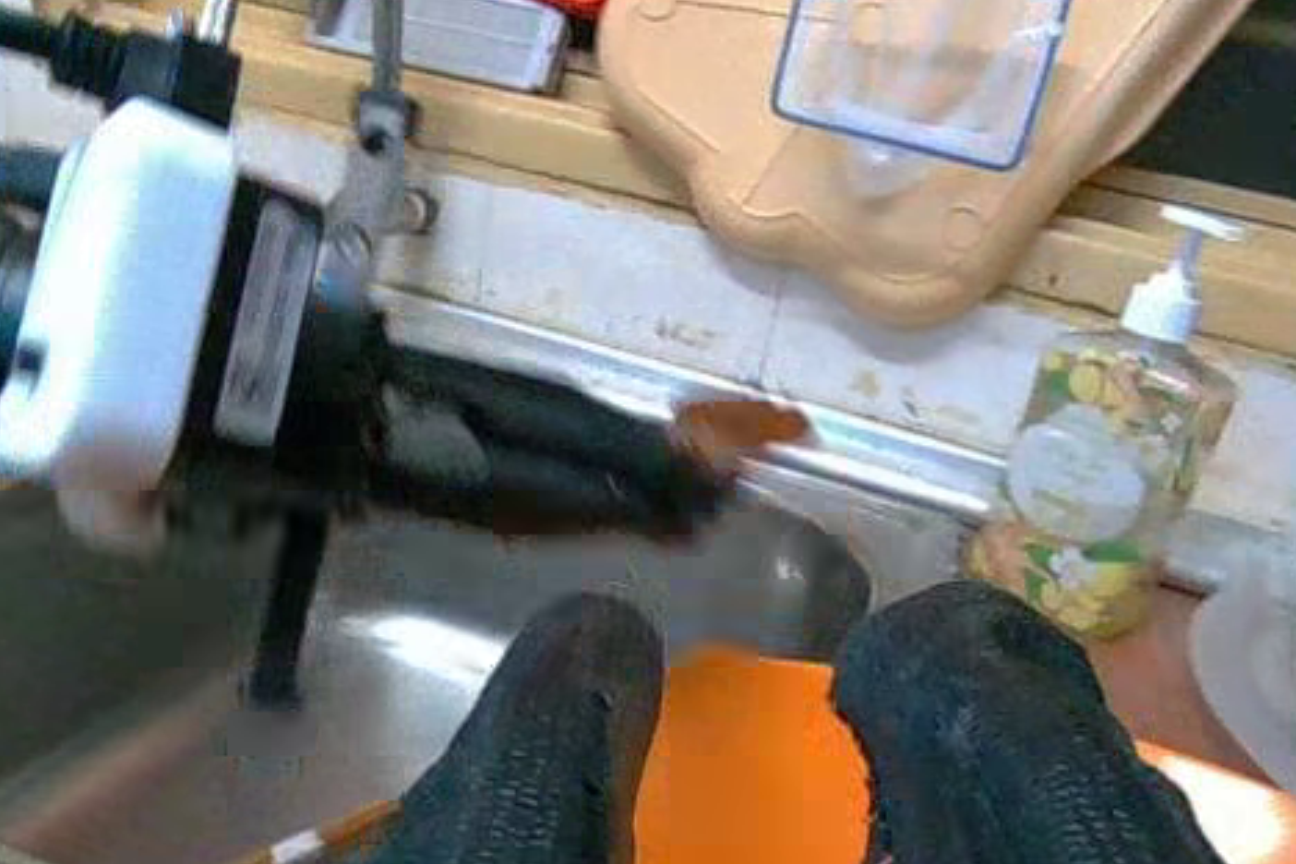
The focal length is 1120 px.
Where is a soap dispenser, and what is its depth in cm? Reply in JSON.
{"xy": [1128, 411], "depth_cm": 46.2}
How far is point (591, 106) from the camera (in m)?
0.659
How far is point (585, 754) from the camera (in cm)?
7.4
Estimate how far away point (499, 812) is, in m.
0.067
